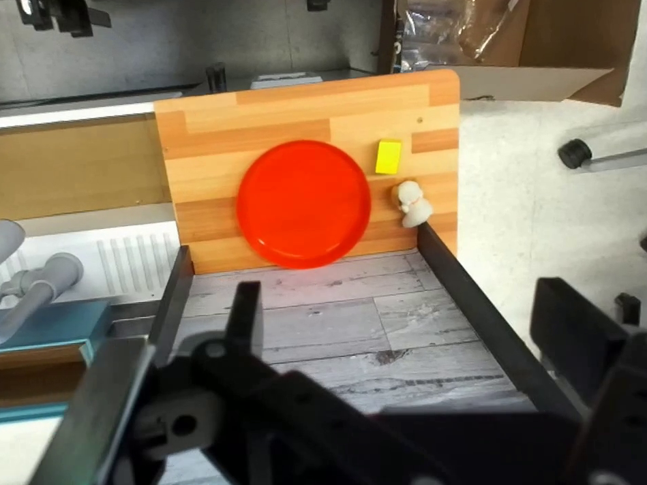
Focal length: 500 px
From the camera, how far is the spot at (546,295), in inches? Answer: 6.1 inches
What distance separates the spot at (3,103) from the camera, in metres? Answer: 1.184 metres
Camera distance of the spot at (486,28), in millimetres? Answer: 1111 millimetres
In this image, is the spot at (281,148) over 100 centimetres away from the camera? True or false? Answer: false
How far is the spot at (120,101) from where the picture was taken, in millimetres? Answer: 737 millimetres
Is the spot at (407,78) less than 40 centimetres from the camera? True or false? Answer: false
